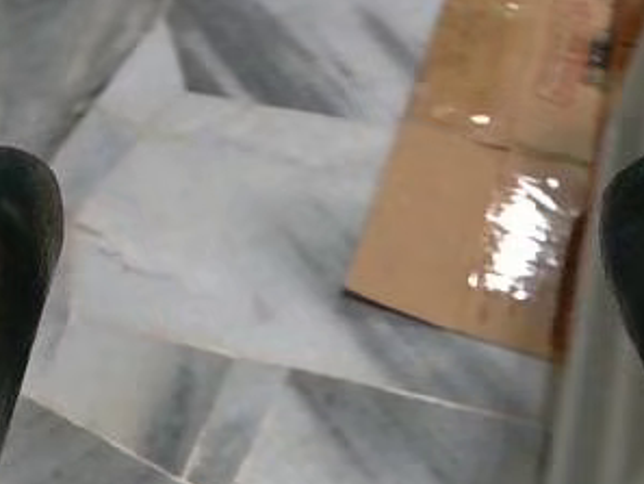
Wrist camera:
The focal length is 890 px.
- distance from pixel (x=96, y=291) to the marble floor @ (x=126, y=242): 2.6 inches
- pixel (x=460, y=111) → pixel (x=133, y=283) length: 16.8 inches
- viewer distance to pixel (x=354, y=94): 41.7 inches
- distance from camera to the marble floor @ (x=126, y=242): 37.6 inches
- pixel (x=96, y=291) observed depth: 36.4 inches
